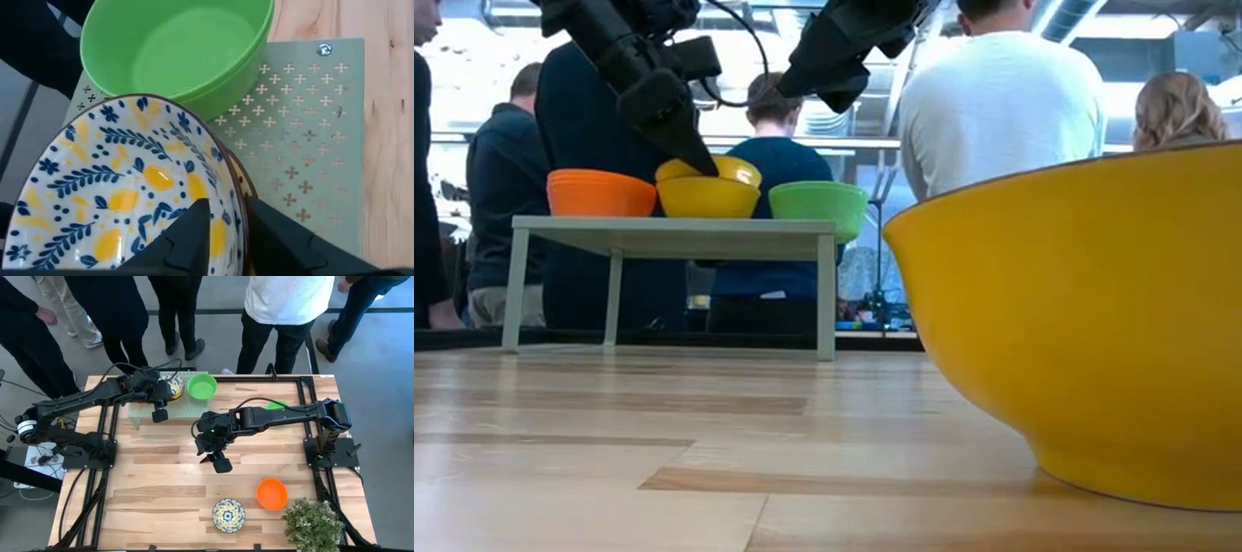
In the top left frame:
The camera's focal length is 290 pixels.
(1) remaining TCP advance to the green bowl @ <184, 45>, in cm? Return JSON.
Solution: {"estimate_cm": 12.7}
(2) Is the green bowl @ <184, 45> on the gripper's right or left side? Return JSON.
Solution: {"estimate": "left"}
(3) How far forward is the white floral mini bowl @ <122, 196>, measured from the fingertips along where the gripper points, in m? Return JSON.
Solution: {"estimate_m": 0.036}
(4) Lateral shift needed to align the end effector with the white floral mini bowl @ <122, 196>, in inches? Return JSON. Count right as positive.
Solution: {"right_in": -2.0}
